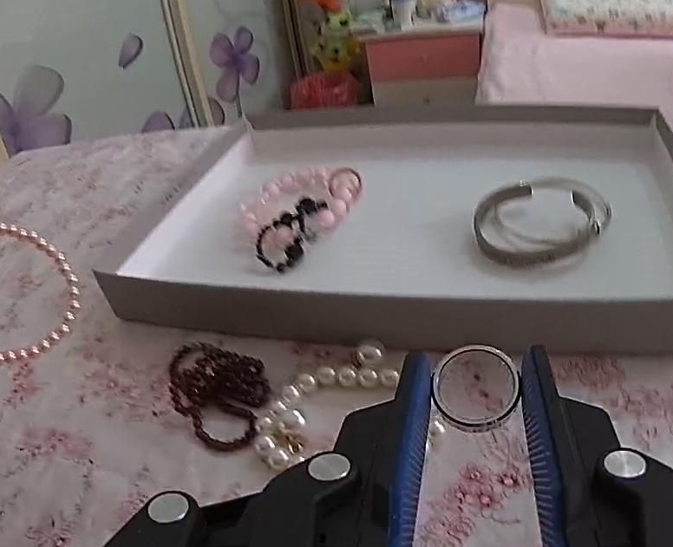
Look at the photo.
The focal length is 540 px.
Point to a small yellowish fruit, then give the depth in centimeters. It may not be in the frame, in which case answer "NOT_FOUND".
NOT_FOUND

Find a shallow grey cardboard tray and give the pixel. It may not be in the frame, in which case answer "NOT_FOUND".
(427, 314)

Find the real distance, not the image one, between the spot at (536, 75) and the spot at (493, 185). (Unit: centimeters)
approximately 112.8 cm

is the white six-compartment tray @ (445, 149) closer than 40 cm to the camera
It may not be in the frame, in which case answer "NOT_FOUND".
NOT_FOUND

